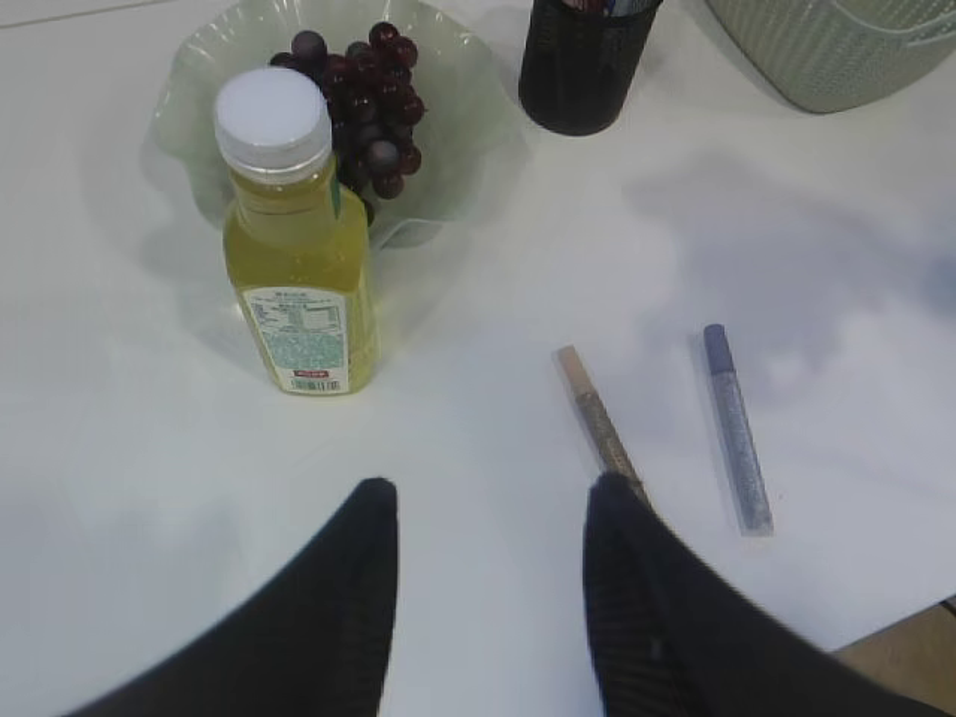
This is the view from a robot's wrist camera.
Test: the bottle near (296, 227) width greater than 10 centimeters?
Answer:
No.
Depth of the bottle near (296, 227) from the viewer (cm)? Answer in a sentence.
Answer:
From the viewpoint of this photo, the bottle near (296, 227) is 30 centimeters away.
